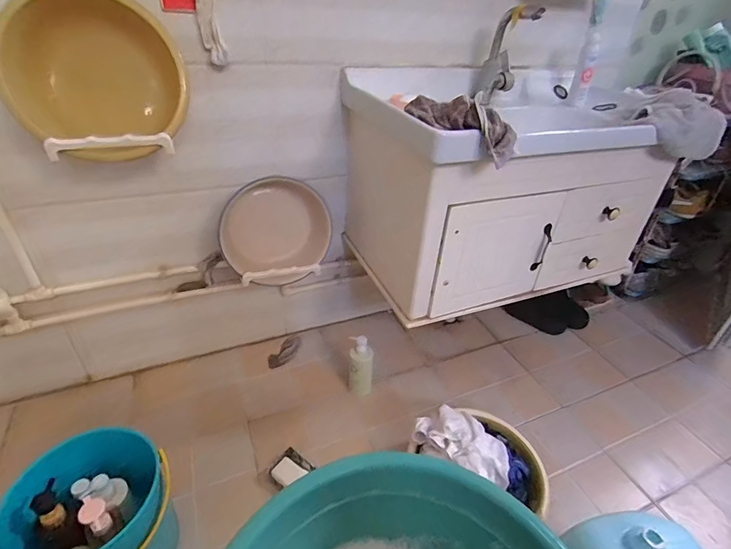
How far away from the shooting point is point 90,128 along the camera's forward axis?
810 millimetres

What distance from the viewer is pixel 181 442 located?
1108 millimetres

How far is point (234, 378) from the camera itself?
4.393ft

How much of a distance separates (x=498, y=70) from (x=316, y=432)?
1119 mm

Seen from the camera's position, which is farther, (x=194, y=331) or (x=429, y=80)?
(x=194, y=331)

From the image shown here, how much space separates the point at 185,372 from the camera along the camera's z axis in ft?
4.259

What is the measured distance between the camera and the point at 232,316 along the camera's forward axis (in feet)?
6.124

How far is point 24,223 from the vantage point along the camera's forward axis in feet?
3.037

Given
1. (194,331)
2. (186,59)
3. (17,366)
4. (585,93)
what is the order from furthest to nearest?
(194,331) > (17,366) > (585,93) > (186,59)

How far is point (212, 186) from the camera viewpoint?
1060 mm

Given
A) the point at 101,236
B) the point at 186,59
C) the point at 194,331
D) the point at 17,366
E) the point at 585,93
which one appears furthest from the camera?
the point at 194,331

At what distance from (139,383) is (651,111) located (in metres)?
1.596

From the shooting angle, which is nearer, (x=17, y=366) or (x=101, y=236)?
(x=101, y=236)

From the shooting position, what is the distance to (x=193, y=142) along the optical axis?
980mm

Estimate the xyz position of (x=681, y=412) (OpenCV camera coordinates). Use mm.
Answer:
(988, 429, 1246)

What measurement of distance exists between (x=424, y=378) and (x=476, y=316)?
1.324 feet

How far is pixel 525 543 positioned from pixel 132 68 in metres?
1.040

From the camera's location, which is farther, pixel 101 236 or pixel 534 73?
pixel 534 73

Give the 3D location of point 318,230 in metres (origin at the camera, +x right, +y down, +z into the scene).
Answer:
(-0.127, -0.120, 1.090)

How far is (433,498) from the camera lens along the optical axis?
54.7 centimetres

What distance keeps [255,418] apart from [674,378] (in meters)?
1.402

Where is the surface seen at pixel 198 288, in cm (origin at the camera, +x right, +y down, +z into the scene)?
(-49.0, 3.9, 117.9)

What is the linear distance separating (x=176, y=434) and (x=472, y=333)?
105.7cm
